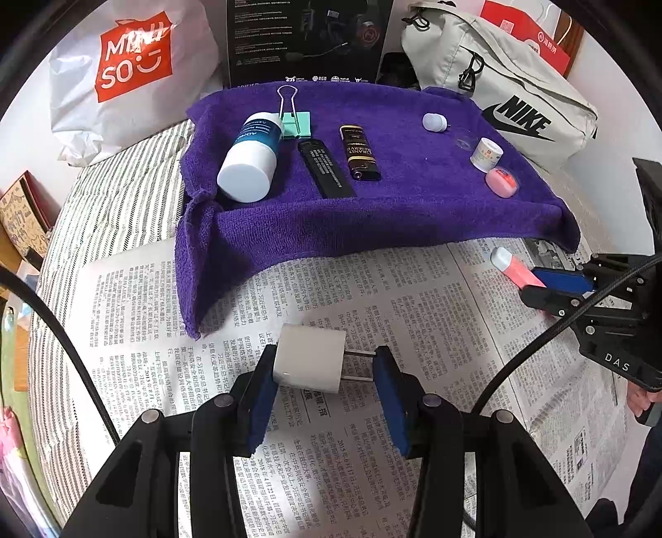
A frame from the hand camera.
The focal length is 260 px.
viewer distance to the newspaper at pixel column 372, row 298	0.143 m
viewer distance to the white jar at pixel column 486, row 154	0.199 m
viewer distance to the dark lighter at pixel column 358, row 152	0.182 m
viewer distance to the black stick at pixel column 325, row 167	0.167 m
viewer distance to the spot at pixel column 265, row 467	0.096 m
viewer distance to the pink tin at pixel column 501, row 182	0.188 m
